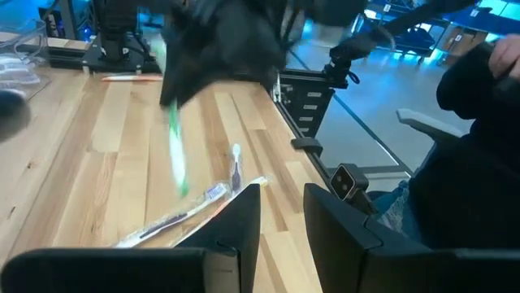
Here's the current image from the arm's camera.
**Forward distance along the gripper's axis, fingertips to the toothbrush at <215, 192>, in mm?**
229

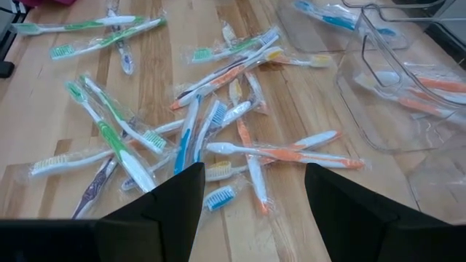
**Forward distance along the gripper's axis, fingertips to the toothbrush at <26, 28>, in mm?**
295

